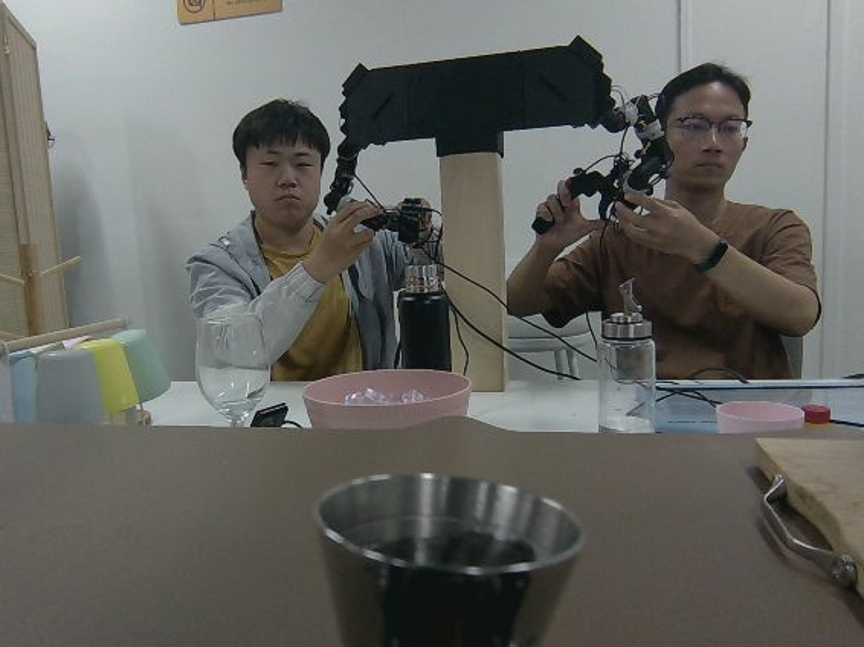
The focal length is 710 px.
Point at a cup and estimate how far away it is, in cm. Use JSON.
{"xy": [448, 569], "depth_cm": 16.6}
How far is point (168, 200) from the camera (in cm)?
264.1
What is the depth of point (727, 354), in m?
1.427
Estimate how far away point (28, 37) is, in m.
2.093
